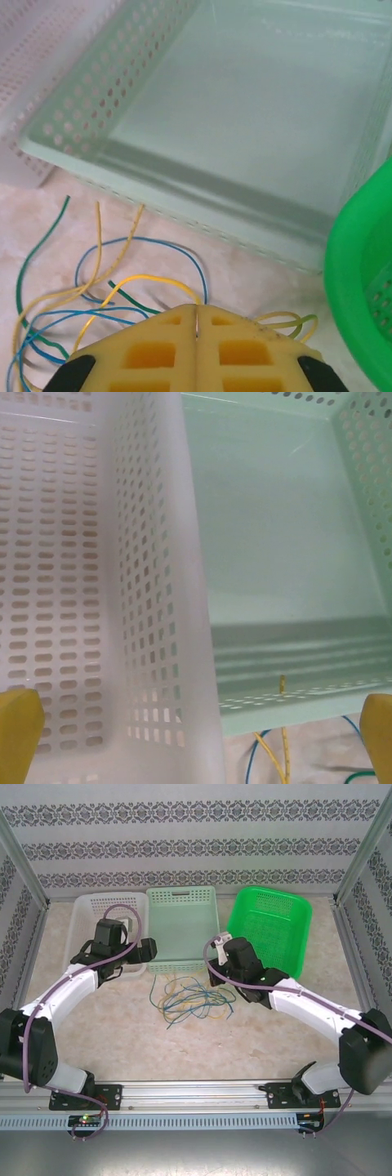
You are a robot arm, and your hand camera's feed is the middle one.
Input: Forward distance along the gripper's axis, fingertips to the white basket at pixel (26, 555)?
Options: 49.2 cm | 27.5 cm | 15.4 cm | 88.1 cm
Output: 15.4 cm
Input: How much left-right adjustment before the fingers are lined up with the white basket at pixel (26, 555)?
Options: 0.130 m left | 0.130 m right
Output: 0.130 m left
